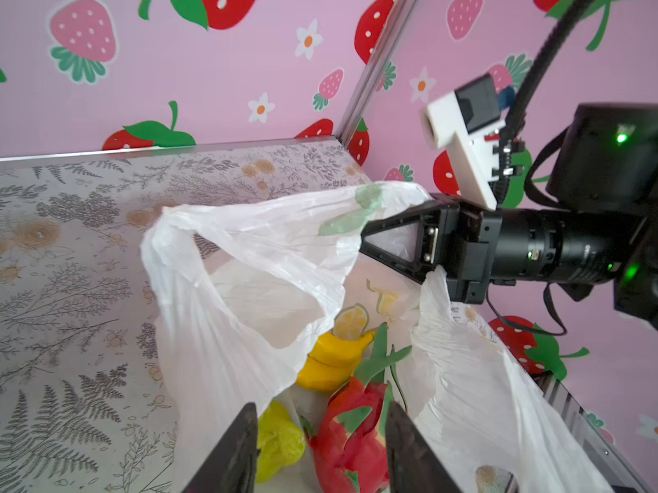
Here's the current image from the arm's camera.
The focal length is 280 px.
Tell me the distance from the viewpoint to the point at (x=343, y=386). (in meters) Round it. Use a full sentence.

The point at (x=343, y=386) has a depth from the camera of 0.34 m.

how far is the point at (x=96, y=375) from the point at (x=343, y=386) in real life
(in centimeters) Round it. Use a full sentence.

The distance from the point at (x=343, y=386) to the point at (x=96, y=375) is 27 cm.

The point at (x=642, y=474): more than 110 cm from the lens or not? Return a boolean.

False

